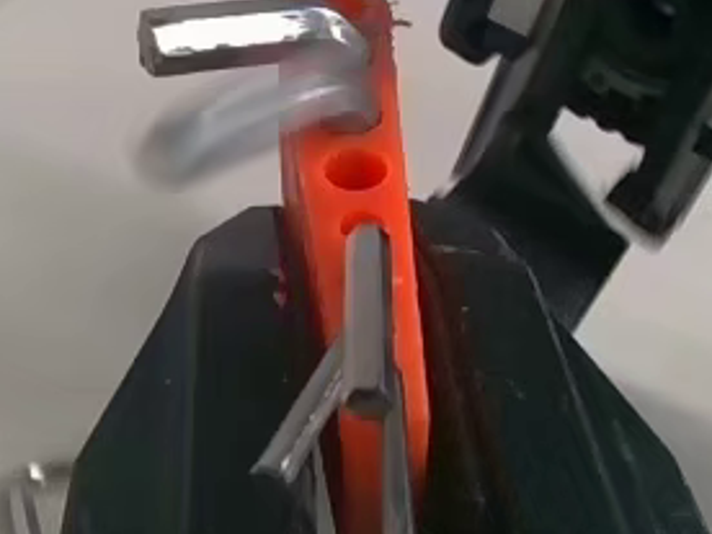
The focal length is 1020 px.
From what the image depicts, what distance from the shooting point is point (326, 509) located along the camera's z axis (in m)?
0.106

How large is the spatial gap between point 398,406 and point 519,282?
16 millimetres

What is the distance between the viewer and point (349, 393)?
66mm

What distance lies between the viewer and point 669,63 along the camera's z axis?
5.86 inches

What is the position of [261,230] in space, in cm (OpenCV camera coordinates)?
(-0.8, -0.3, 8.4)

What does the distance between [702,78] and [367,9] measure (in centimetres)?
7.9

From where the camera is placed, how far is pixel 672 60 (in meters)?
0.148

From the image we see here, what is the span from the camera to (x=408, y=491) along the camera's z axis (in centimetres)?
6.8

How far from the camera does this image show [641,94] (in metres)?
0.153

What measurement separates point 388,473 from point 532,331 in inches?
0.59

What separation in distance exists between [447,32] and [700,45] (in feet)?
0.121

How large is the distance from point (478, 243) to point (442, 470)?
2.1 cm

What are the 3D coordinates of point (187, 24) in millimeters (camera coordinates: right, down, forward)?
(-13, -18, 75)

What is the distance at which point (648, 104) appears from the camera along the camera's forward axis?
15.4cm

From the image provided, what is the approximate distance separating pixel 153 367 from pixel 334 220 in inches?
0.67

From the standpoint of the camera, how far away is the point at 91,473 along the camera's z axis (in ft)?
0.208

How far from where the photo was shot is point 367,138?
7.9 cm

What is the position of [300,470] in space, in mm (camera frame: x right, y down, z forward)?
(-4, 12, 64)
